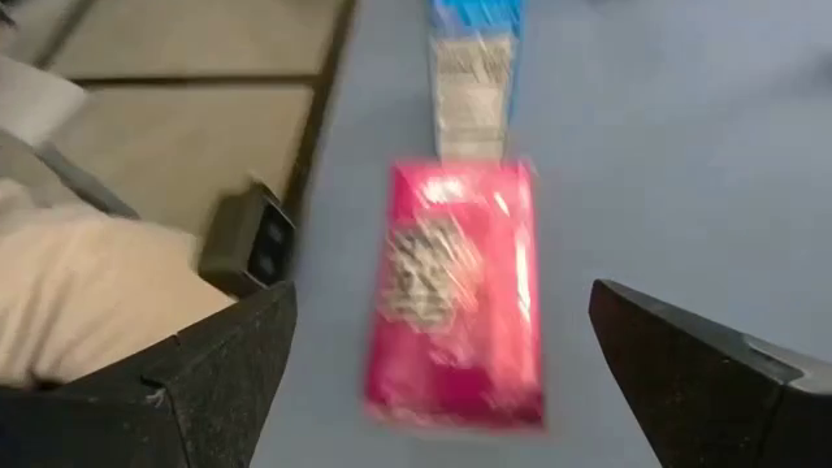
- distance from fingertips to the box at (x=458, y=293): 5 millimetres.
